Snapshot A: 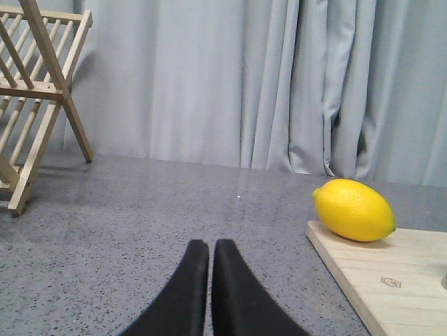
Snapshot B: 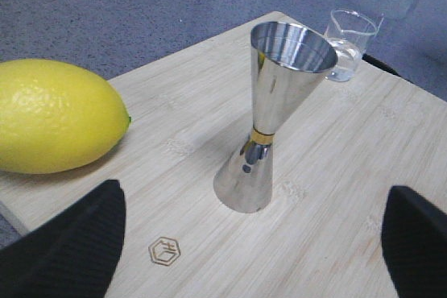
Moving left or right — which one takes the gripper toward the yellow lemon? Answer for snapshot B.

left

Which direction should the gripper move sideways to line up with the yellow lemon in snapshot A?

right

